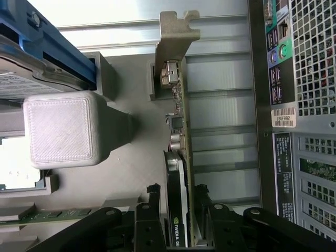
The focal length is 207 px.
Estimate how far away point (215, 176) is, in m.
0.225
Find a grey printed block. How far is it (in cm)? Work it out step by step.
Location: (63, 129)
Edges: (78, 91), (84, 166)
Span in pixels = sqrt((84 - 78)^2 + (166 - 91)^2) = 75 px
True span: about 2.8 cm
Distance from the camera = focal length * true span / span in pixels = 207 * 2.8 / 75 = 7.7 cm
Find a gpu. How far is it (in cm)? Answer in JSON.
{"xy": [181, 158], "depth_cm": 14.6}
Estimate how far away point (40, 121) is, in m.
0.075
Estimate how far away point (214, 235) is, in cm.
7.9
